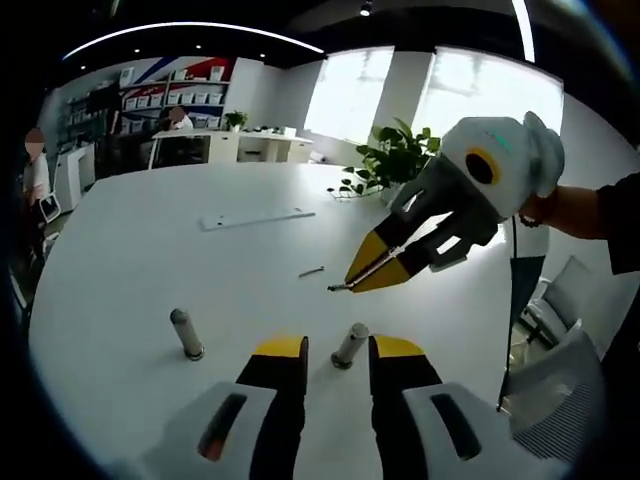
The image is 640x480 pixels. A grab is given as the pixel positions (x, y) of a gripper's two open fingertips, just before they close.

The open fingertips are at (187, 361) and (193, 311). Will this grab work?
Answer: Yes

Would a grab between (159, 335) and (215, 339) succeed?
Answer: Yes

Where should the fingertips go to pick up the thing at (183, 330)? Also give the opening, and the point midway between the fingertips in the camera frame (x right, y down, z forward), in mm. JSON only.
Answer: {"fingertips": [[169, 341], [204, 327]], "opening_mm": 42, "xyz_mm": [-145, 90, 158]}

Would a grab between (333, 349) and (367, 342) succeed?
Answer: Yes

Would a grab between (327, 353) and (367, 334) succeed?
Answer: Yes

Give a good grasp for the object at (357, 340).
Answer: [[337, 338], [364, 353]]

